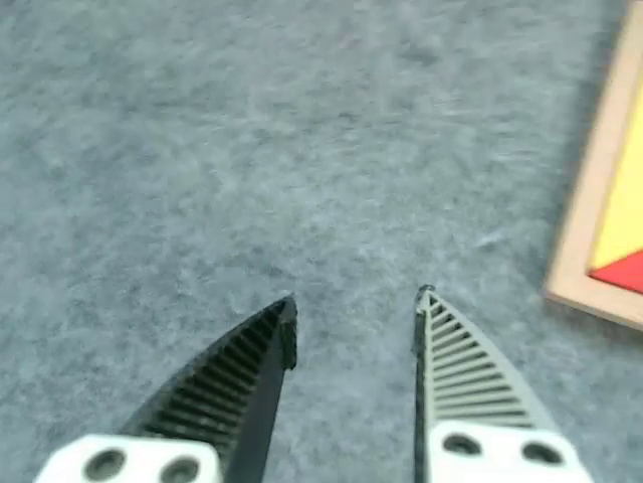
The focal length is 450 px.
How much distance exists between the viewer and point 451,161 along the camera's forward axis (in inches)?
6.67

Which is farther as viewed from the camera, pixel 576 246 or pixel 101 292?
pixel 101 292

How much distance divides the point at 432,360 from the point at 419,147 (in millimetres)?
98

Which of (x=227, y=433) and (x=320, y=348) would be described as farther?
(x=320, y=348)

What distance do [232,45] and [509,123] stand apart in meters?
0.120

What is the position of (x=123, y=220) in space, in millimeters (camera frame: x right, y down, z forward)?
(-80, -9, 183)

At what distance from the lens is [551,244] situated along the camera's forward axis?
0.513 ft

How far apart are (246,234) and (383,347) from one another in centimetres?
6.6

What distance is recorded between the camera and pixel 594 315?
148mm

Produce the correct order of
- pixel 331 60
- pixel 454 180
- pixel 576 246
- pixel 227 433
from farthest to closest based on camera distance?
pixel 331 60 > pixel 454 180 > pixel 576 246 > pixel 227 433

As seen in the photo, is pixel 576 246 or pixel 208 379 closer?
pixel 208 379

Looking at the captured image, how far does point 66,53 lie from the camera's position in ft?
0.697

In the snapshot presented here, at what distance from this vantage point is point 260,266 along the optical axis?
16.9cm

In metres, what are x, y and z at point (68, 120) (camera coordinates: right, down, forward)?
(-0.112, -0.054, 0.201)

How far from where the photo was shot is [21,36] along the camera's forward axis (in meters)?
0.220

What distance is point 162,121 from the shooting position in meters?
0.194

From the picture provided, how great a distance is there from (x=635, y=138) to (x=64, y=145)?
0.221 m

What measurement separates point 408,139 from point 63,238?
0.470 ft

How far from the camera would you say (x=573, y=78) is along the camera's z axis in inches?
6.76

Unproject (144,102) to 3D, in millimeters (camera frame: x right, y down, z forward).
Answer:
(-77, -61, 198)

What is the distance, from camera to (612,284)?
142 millimetres

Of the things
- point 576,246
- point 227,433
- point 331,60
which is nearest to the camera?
point 227,433

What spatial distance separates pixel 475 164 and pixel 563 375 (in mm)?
77
